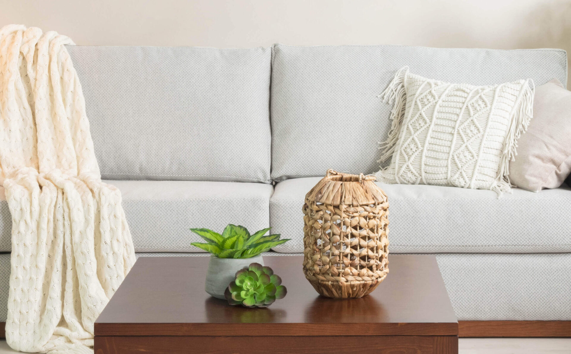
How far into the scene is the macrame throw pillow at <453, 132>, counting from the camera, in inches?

around 103 inches

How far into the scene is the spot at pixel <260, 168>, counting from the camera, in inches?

around 112 inches

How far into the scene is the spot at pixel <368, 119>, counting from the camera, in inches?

around 113 inches

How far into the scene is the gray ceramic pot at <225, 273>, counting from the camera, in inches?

around 66 inches

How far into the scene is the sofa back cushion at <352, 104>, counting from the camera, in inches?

around 114 inches

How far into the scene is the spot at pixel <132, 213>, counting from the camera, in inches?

around 96 inches

